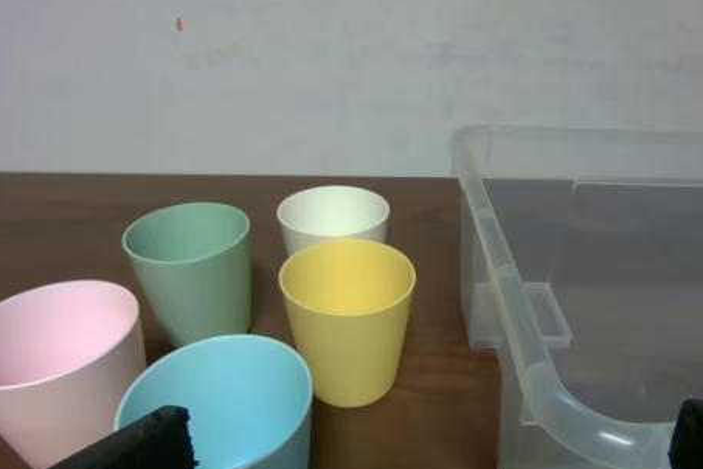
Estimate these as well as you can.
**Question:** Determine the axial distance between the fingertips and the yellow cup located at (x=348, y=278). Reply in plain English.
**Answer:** 21.7cm forward.

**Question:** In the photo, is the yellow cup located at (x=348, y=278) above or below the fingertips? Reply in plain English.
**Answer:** In the photo, the yellow cup located at (x=348, y=278) is above the fingertips.

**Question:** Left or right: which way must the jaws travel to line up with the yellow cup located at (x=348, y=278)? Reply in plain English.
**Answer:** I'm going with left.

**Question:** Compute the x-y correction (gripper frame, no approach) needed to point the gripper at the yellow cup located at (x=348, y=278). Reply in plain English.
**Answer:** It's 4.8cm left and 8.9cm down in the gripper's frame.

